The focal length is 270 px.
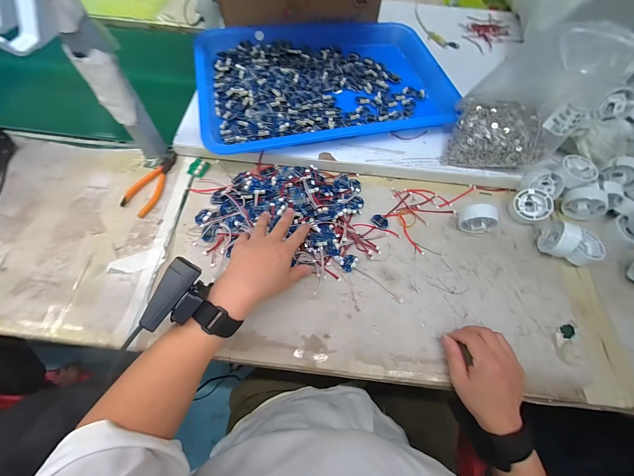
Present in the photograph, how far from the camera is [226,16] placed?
1.904 ft

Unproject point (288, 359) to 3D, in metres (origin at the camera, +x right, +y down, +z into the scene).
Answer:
(-0.037, 0.158, 0.354)

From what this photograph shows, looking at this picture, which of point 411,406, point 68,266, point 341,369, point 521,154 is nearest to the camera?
point 341,369

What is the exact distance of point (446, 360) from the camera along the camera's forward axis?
353 millimetres

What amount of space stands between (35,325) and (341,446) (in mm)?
424

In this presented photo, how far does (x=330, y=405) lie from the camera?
41.1 cm

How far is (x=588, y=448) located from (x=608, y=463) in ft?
0.087

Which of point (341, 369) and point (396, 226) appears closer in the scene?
point (341, 369)

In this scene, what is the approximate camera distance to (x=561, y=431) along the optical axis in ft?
1.681

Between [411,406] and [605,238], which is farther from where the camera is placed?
[411,406]

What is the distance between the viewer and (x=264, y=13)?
0.575 m

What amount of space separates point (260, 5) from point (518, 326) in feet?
2.439

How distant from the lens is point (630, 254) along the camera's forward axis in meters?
0.426

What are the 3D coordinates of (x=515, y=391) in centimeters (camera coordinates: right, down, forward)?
(22.4, 17.3, 30.7)

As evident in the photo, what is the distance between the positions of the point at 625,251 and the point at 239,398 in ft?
2.331

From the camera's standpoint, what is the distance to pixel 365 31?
0.645 meters

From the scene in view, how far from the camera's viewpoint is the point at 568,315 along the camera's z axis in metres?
0.389

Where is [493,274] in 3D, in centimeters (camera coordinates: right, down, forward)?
(27.0, 5.6, 41.7)

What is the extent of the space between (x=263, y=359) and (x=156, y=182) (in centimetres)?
35.0

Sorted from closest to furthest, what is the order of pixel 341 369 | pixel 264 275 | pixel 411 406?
pixel 264 275
pixel 341 369
pixel 411 406

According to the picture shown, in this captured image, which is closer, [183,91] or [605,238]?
[605,238]

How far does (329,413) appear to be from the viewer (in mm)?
393

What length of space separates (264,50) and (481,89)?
44.4 centimetres
